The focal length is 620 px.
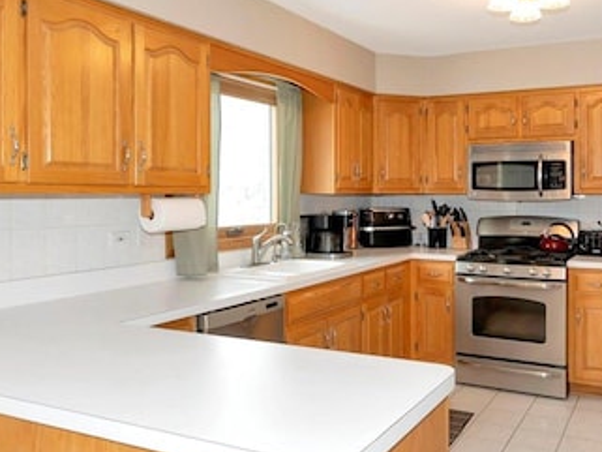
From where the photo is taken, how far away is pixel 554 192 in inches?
159

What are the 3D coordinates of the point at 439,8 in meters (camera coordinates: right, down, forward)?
(0.78, -1.21, 3.34)

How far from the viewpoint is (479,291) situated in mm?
4042

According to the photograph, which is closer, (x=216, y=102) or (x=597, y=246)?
(x=216, y=102)

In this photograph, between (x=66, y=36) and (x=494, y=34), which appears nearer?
(x=66, y=36)

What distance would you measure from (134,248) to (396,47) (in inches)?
94.3

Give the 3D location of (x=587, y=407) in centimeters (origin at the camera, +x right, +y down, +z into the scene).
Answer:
(178, 112, 368)

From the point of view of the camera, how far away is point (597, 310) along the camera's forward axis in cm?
373

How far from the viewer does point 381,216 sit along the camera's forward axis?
462 cm

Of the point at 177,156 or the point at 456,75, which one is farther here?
the point at 456,75

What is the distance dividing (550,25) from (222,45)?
206 cm

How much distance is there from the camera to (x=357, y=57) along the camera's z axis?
4234 mm

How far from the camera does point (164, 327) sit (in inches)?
93.1

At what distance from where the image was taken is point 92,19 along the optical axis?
2370mm

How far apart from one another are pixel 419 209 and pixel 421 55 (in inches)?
47.7

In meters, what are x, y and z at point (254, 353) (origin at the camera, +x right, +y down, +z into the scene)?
(-0.12, 0.34, 1.65)

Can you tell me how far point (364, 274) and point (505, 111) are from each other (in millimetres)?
1615

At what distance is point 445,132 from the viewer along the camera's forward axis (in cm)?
450

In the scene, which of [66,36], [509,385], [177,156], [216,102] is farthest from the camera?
[509,385]

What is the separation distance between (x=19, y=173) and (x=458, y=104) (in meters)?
3.19

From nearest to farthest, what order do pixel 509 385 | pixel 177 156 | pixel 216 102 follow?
pixel 177 156
pixel 216 102
pixel 509 385

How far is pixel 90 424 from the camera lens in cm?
125

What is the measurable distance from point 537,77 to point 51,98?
3.18 metres
